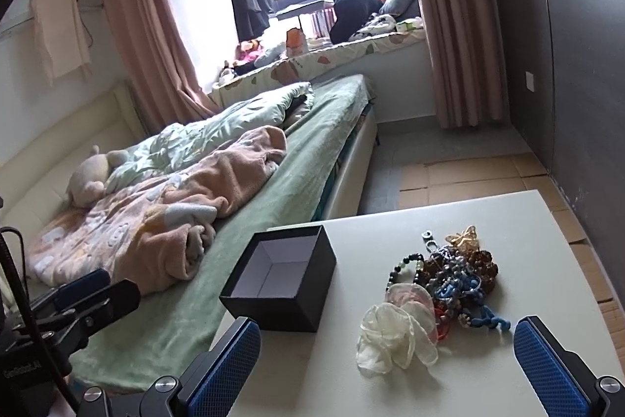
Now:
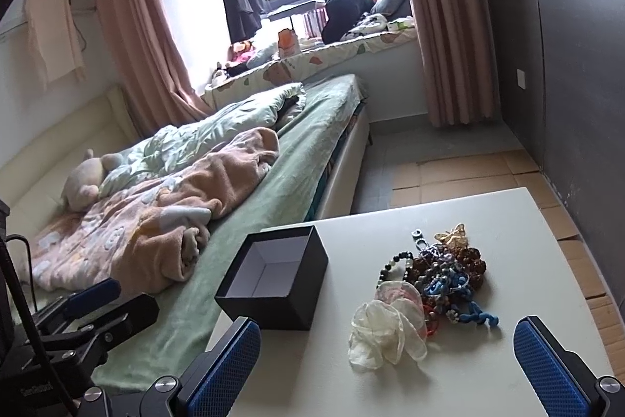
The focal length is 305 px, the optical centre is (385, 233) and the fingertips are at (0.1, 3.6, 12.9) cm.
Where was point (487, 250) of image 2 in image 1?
[499, 253]
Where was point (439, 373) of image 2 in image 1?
[450, 378]
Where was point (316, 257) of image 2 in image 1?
[324, 257]
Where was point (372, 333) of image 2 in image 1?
[381, 336]
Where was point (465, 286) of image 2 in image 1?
[477, 289]
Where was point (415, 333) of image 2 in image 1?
[426, 337]
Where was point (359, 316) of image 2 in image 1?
[368, 319]
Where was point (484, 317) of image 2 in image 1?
[496, 321]
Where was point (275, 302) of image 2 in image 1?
[282, 303]
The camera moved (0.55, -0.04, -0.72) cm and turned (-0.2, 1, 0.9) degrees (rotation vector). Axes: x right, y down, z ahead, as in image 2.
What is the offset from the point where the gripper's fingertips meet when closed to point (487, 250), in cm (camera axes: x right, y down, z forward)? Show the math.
Same point in image 1: (499, 253)
Lens distortion: small
Without the rotation = (499, 253) rotated by (0.2, -1, -0.9) degrees = (493, 250)
Shift in x = 493 - 487 = 6 px, too small to triangulate
Depth by eye ~ 35.1 cm
Right of the camera ~ 12.3 cm
Down from the camera ~ 2.1 cm
From the fingertips = (right, down, depth) - fingertips = (12.3, 2.1, 35.1) - (0.1, 3.6, 12.9) = (12.2, -1.5, 22.2) cm
Would closing now pinch that exact spot? no
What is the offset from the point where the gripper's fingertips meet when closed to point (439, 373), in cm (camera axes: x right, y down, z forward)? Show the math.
Same point in image 1: (450, 378)
Lens distortion: too large to triangulate
Depth by eye ~ 25.1 cm
Right of the camera ~ 4.9 cm
Down from the camera ~ 12.6 cm
From the fingertips = (right, down, depth) - fingertips = (4.9, 12.6, 25.1) - (0.1, 3.6, 12.9) = (4.8, 9.0, 12.2) cm
Would closing now pinch that exact spot? no
